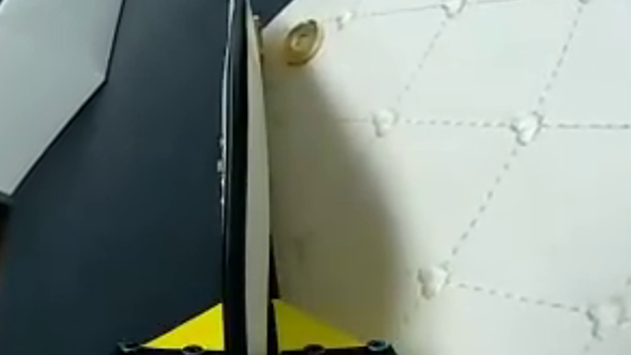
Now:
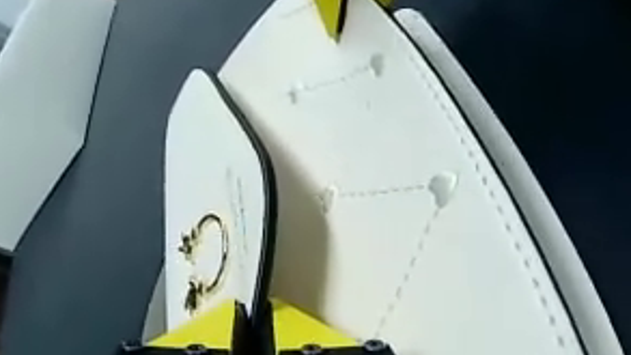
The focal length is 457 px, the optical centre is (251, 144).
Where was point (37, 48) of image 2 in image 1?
out of view
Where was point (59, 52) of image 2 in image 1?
out of view
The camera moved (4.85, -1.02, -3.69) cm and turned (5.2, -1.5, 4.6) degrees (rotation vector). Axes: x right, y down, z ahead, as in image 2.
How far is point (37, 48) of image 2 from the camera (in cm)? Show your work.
Match in image 1: out of view, so can't triangulate
Depth by eye ~ 58.0 cm
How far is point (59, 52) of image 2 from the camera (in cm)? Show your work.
Match in image 1: out of view, so can't triangulate
Depth by eye ~ 60.9 cm
